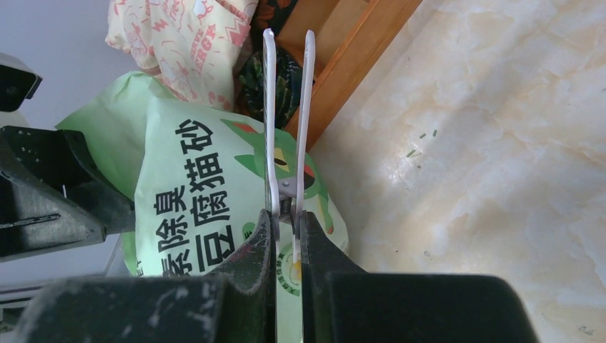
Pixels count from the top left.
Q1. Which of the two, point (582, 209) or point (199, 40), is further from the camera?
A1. That's point (199, 40).

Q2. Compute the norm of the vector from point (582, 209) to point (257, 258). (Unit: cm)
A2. That's roughly 21.4 centimetres.

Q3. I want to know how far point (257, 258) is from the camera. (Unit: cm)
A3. 8.8 centimetres or so.

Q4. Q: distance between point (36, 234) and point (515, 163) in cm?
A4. I get 34.4 centimetres.

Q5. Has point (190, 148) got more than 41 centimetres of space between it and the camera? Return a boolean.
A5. false

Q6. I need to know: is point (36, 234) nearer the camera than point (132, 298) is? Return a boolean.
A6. false

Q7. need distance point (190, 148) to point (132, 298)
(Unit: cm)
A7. Approximately 22.3 centimetres.

